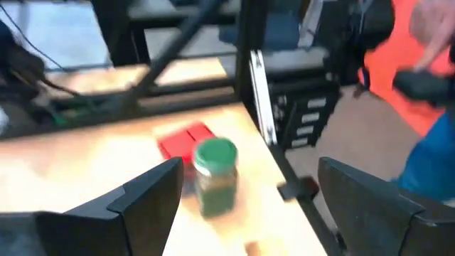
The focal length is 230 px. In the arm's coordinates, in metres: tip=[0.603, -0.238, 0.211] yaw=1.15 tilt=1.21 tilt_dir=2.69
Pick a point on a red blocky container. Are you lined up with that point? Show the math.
Red blocky container: at (186, 139)
Where the gripper would land if lowered straight down: below the picture
Gap right in the picture: about -0.055 m
Gap up in the picture: about 0.131 m
Picture right, in the arm's axes = (cos(yaw), sin(yaw)) = (cos(1.15), sin(1.15)) = (0.408, 0.913)
Picture up, in the arm's axes = (-sin(yaw), cos(yaw)) = (-0.913, 0.408)
Move = gap right * picture right + gap up * picture up = -0.055 * (0.408, 0.913) + 0.131 * (-0.913, 0.408) = (-0.142, 0.003) m
Goal = tip + move = (0.603, -0.238) + (-0.142, 0.003) = (0.461, -0.235) m
Length of the move = sqrt((-0.142)^2 + 0.003^2) = 0.142 m
Lined up (within 0.02 m)? 0.142 >= 0.02, so no
